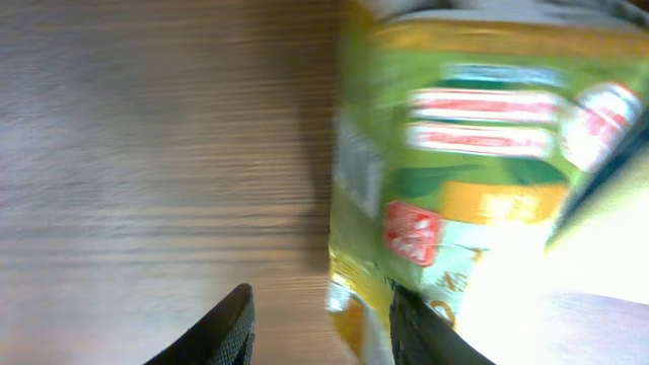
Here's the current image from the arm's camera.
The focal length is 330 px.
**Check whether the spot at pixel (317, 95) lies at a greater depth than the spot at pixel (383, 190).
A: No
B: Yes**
B

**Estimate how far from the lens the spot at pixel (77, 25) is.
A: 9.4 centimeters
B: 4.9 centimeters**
A

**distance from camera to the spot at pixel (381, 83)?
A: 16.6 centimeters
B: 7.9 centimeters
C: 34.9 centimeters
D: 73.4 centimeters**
B

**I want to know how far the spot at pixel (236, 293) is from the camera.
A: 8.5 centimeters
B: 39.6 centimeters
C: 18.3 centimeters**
A

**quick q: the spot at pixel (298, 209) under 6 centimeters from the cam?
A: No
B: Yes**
A

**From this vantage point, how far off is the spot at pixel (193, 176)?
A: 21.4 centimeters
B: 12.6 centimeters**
B

